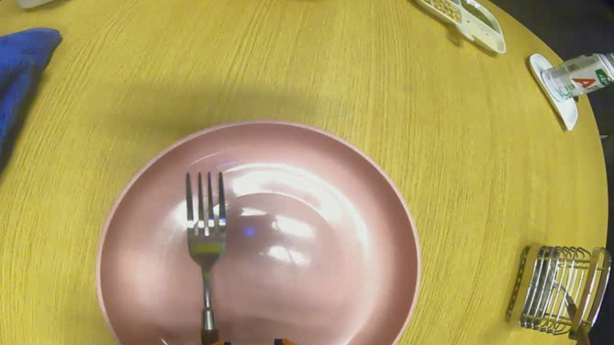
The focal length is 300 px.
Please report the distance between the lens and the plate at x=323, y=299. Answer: The camera's distance to the plate at x=323, y=299 comes out to 181mm.
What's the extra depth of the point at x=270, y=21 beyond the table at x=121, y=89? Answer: The depth of the point at x=270, y=21 exceeds that of the table at x=121, y=89 by 50mm.
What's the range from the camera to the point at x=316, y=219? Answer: The z-distance from the camera to the point at x=316, y=219 is 192mm.
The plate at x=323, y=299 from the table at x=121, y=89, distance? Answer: A straight line from the plate at x=323, y=299 to the table at x=121, y=89 would be 227mm long.
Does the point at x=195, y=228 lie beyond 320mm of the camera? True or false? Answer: false
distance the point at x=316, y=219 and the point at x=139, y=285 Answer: The point at x=316, y=219 and the point at x=139, y=285 are 122mm apart.
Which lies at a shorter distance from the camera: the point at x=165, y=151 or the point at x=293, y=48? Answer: In the comparison between the point at x=165, y=151 and the point at x=293, y=48, the closer to the camera is the point at x=165, y=151.
